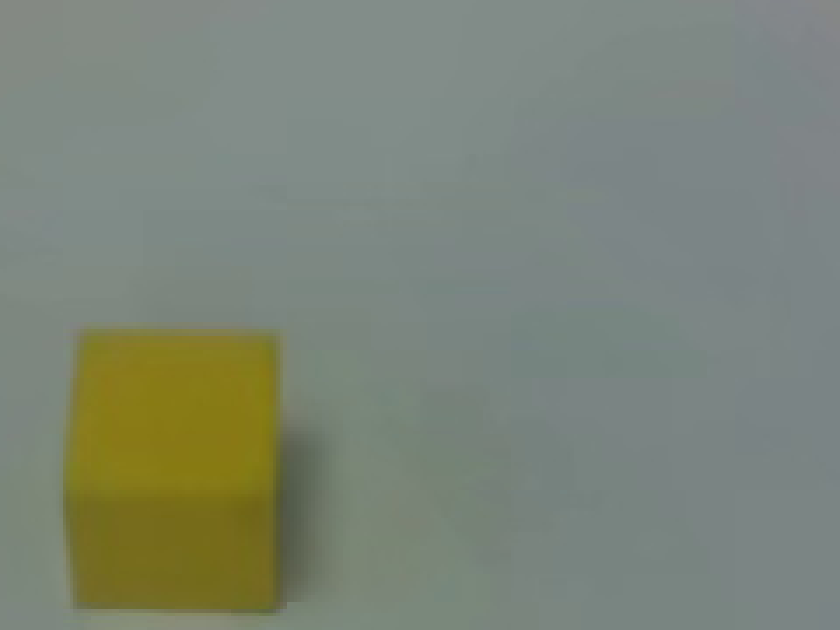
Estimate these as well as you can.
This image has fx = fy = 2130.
A grasp on the yellow cube near (173, 407) requires a jaw opening of about 38 mm.
The depth at the yellow cube near (173, 407) is 397 mm.
